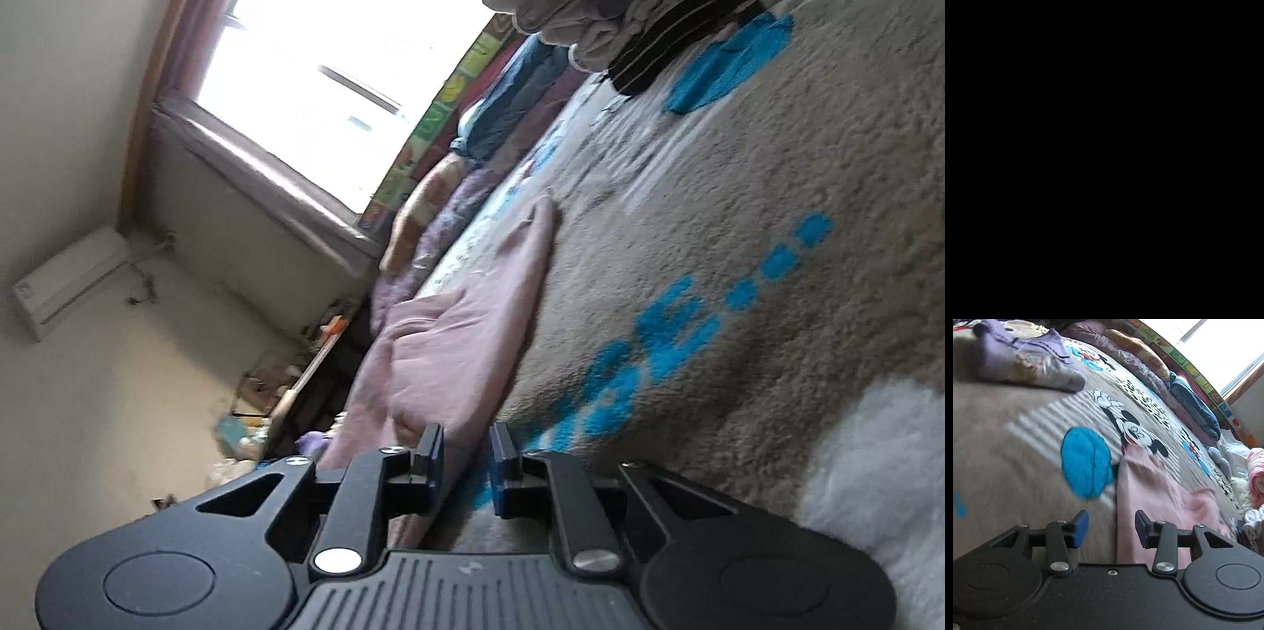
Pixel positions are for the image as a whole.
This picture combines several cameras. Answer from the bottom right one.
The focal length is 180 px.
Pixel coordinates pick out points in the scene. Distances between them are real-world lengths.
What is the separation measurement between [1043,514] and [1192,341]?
1.871 metres

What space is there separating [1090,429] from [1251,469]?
1.088 m

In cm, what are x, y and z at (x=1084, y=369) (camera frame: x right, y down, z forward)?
(-7.5, -31.5, 46.5)

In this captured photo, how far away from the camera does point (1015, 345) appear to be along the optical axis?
0.214 metres

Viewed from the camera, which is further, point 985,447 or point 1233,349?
point 1233,349

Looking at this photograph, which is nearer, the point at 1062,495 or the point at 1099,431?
the point at 1062,495

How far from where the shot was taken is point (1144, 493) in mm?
217

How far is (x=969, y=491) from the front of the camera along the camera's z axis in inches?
4.20

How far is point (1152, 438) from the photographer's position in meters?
0.427

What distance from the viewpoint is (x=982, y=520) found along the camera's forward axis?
104mm

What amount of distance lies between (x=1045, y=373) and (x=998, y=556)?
276 mm

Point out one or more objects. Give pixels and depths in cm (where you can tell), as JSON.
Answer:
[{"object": "plush brown blanket", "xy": [992, 443], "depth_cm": 14.4}, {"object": "pink garment", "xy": [1150, 501]}]

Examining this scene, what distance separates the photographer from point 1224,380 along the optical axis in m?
1.341

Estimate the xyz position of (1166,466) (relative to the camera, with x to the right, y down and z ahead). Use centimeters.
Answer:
(12.6, -1.7, 37.6)

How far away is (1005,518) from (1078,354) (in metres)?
0.661

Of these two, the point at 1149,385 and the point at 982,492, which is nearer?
the point at 982,492

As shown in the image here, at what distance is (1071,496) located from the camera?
17.2cm

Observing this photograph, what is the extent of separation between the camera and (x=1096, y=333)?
99.2cm
